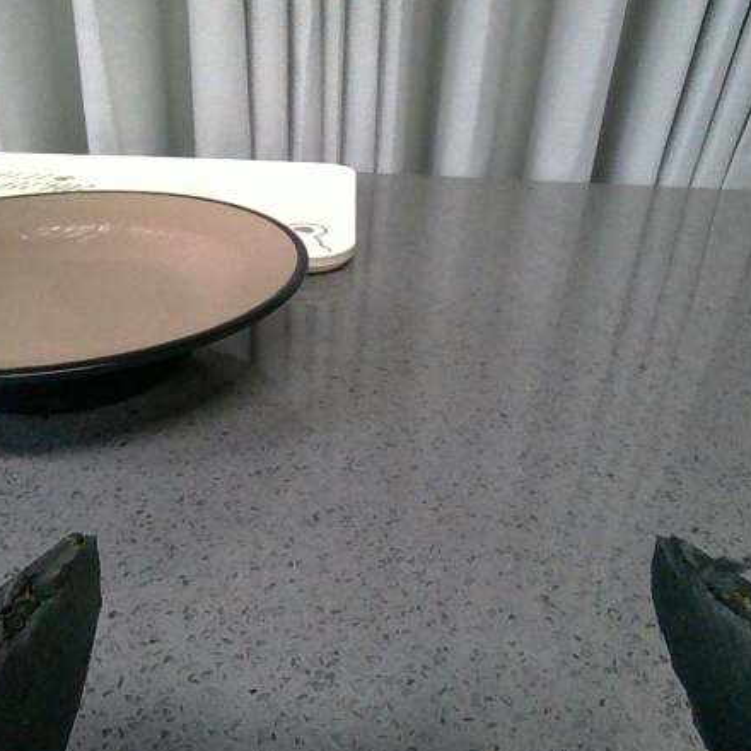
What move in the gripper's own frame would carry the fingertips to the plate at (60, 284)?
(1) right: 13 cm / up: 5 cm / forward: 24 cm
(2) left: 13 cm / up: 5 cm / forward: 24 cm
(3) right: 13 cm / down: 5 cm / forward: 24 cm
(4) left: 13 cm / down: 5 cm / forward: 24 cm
(4) left: 13 cm / down: 5 cm / forward: 24 cm

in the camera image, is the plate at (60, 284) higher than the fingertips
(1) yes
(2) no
(1) yes

